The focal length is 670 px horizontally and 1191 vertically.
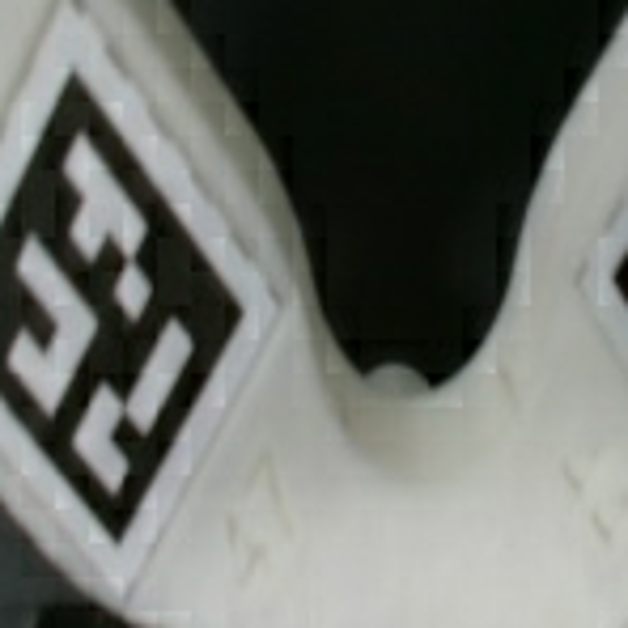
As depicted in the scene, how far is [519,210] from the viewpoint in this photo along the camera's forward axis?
0.104 meters

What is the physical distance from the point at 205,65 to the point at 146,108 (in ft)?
0.034

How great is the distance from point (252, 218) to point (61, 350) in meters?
0.020

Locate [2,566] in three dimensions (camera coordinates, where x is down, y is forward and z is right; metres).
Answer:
(0.023, 0.116, -0.051)

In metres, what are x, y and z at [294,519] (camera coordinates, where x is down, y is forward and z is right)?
(0.012, 0.073, -0.002)

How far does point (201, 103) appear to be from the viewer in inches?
2.62

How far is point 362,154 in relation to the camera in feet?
0.335

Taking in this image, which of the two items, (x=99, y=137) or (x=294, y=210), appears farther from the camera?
(x=294, y=210)

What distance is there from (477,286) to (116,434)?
0.060 metres

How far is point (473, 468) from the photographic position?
0.235 ft

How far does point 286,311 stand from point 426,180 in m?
0.042

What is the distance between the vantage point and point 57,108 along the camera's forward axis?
0.209 ft

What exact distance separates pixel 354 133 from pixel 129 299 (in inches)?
1.74

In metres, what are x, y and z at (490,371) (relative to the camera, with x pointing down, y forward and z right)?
(0.004, 0.076, 0.020)

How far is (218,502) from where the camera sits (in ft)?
0.236

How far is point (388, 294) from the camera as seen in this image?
0.107 meters

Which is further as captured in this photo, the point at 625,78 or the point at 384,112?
the point at 384,112

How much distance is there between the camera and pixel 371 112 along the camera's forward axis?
0.331 feet

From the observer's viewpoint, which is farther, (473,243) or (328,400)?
(473,243)

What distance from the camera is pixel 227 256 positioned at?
0.067 meters

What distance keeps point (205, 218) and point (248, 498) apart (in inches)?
0.69
